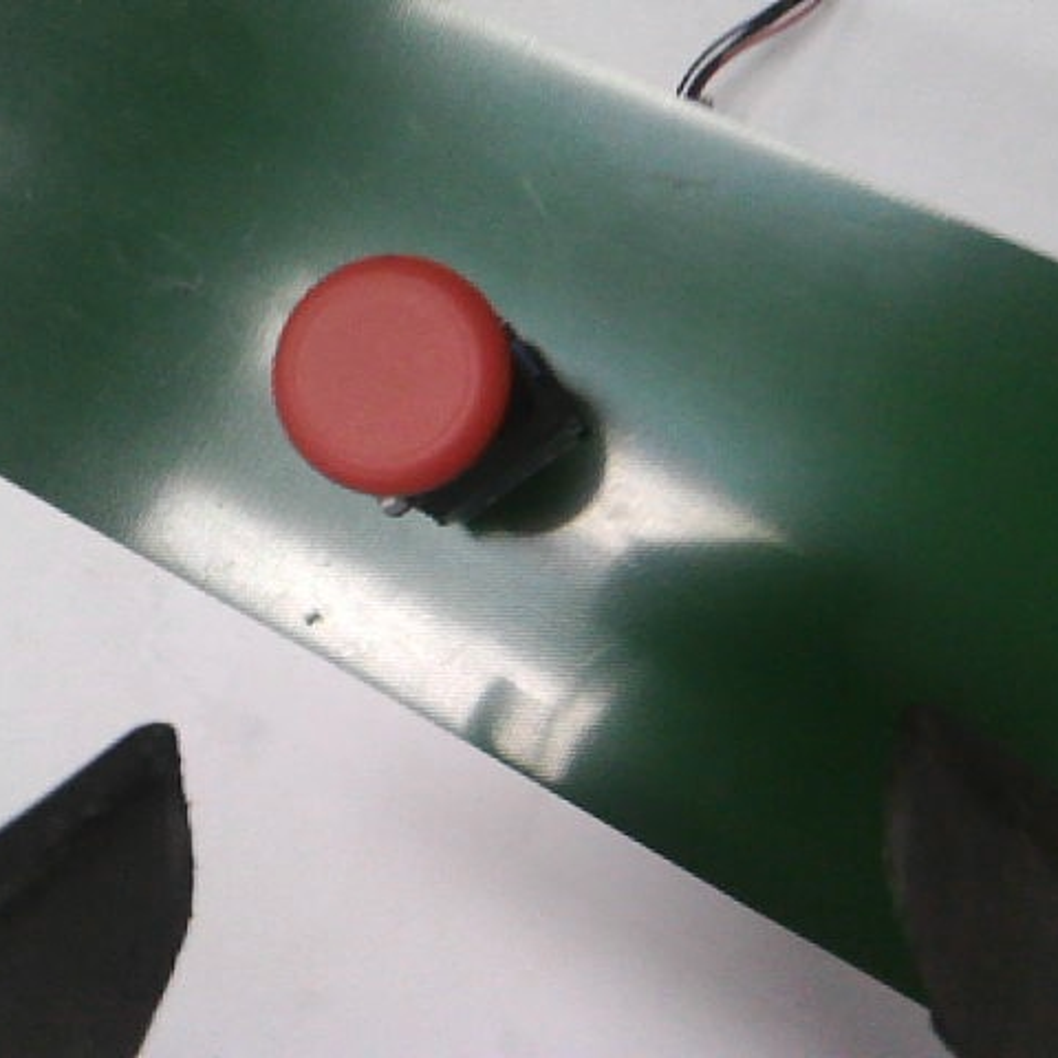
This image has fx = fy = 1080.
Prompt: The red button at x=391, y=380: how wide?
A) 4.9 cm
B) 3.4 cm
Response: B

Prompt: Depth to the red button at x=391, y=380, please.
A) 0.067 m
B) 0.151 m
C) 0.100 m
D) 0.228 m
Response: B

